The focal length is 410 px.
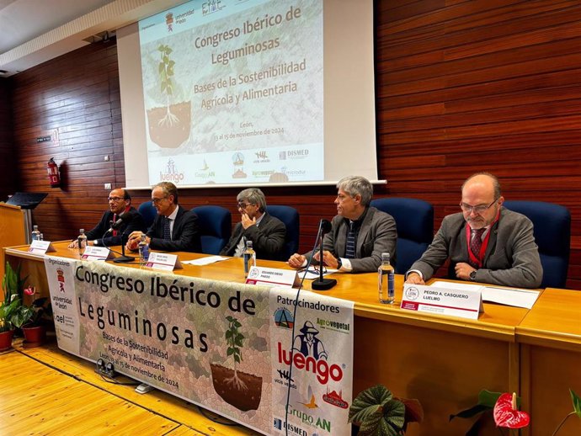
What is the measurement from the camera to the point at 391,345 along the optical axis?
131 centimetres

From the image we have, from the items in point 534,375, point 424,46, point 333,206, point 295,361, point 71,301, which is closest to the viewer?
point 534,375

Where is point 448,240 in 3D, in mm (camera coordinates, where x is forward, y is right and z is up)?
(1824, 710, -100)

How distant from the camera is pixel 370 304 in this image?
132 centimetres

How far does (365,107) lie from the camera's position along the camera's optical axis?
2.98 metres

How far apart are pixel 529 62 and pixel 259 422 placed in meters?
2.49

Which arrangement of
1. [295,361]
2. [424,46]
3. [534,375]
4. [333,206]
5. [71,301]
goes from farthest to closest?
1. [333,206]
2. [424,46]
3. [71,301]
4. [295,361]
5. [534,375]

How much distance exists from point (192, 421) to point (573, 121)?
2599mm

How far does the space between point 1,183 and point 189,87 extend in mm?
4362

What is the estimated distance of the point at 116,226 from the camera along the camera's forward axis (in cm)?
273

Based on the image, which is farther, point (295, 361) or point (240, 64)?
point (240, 64)

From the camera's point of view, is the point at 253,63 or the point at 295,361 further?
the point at 253,63

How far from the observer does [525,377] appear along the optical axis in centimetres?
106

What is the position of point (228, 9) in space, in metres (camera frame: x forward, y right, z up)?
(3.59, -0.55, 1.84)

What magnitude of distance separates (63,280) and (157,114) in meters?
2.39

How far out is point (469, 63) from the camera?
2637 mm

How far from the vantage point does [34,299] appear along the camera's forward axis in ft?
9.34

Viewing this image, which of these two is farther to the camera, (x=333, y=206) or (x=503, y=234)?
(x=333, y=206)

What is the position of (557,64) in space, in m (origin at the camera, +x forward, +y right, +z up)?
(2.37, 1.56, 0.90)

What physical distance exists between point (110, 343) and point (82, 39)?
418 centimetres

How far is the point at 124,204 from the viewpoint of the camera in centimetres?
343

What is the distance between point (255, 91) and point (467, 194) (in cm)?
235

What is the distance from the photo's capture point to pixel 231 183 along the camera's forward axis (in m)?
3.78
